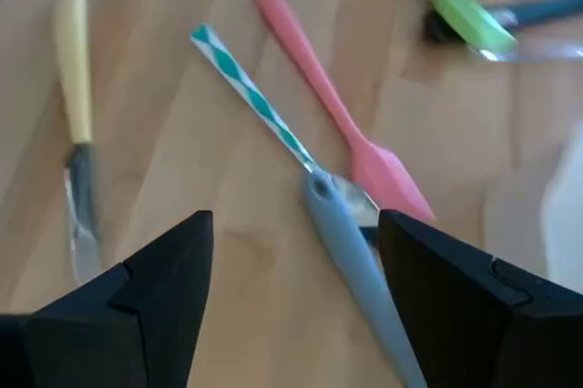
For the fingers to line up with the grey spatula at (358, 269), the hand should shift 42 mm right.
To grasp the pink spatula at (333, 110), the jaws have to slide right.
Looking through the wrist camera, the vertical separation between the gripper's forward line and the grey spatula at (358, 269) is 85 mm down.
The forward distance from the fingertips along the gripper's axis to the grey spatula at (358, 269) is 102 mm.
